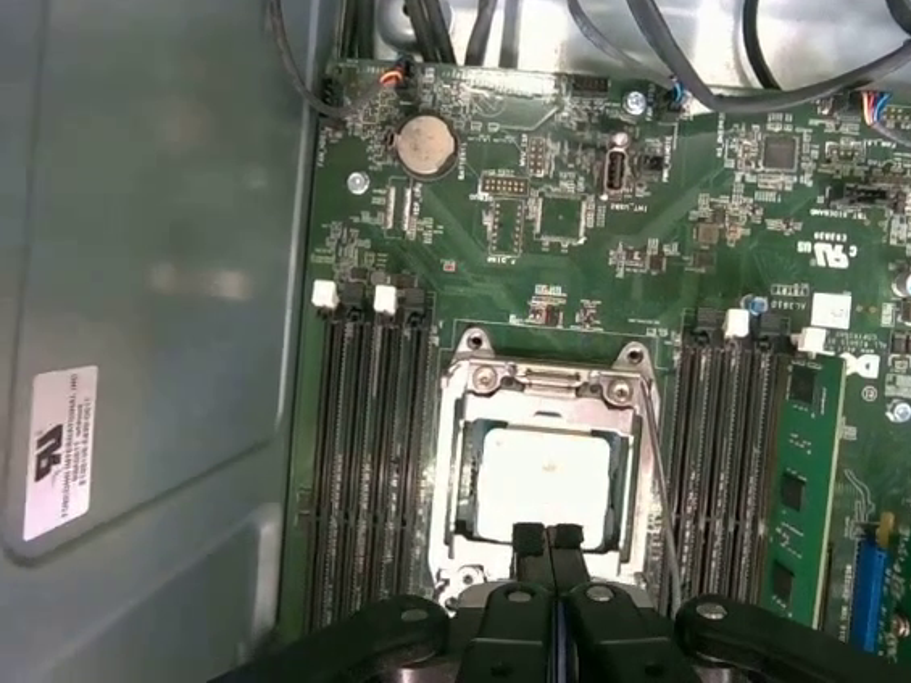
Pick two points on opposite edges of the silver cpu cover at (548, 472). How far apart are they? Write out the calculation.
Physical span ≈ 7.6 cm
Edges: (435, 464), (652, 481)
Span in pixels = √((652 − 435)² + (481 − 464)²) = 218 px
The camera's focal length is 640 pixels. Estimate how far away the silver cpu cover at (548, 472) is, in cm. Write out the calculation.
Distance = focal length × physical span / span in pixels = 640 × 7.6 / 218 = 22.3 cm
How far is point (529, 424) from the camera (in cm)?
21.9
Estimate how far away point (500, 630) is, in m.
0.099
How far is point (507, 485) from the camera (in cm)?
21.7
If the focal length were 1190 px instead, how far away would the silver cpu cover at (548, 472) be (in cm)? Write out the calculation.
Distance = focal length × physical span / span in pixels = 1190 × 7.6 / 218 = 41.5 cm
